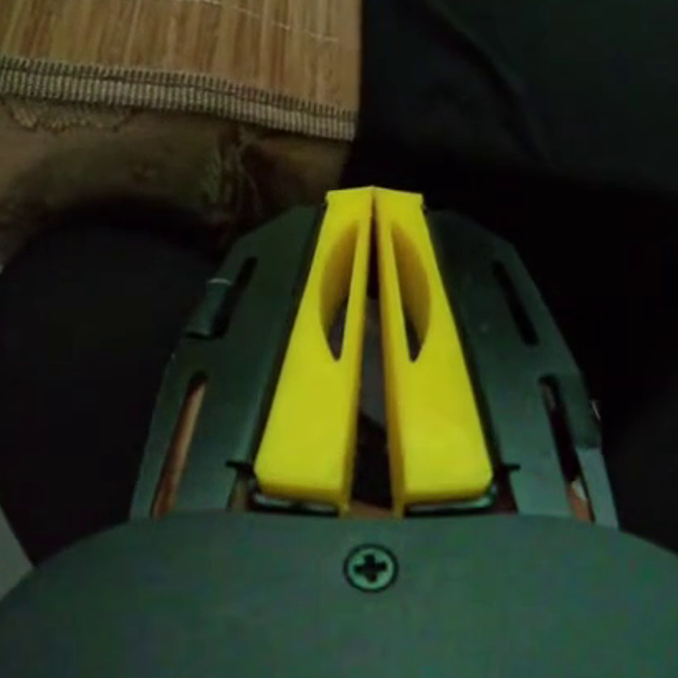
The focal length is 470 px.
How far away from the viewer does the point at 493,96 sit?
0.23 meters

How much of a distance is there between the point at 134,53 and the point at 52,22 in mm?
38

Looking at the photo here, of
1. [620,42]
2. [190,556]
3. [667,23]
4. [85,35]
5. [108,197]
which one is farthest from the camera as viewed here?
[667,23]

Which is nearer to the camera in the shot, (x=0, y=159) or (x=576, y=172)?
(x=0, y=159)

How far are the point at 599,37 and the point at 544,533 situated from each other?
0.38m

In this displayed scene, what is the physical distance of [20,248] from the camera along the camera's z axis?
0.18 meters

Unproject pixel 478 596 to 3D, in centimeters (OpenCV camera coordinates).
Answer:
(1.6, 3.3, 5.3)

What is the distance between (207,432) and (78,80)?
0.15 meters

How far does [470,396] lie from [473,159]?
18.4 centimetres

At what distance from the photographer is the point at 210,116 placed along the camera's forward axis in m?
0.16

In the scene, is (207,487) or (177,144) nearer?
(207,487)

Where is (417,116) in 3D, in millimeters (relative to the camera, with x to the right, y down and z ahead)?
(38, -106, 205)

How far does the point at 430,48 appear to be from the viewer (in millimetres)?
205

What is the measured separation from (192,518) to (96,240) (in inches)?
6.53

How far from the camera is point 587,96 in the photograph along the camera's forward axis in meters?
0.27

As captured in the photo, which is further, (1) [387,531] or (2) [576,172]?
(2) [576,172]

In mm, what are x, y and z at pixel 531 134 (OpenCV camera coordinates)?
(115, -116, 241)

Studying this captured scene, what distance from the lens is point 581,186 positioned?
0.877 feet

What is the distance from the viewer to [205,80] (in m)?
0.16

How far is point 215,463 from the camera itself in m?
0.07

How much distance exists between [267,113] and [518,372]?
14.8cm

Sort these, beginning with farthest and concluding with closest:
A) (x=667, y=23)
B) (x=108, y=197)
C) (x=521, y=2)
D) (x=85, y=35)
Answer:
(x=667, y=23)
(x=521, y=2)
(x=108, y=197)
(x=85, y=35)

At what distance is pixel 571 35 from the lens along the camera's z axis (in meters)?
0.26
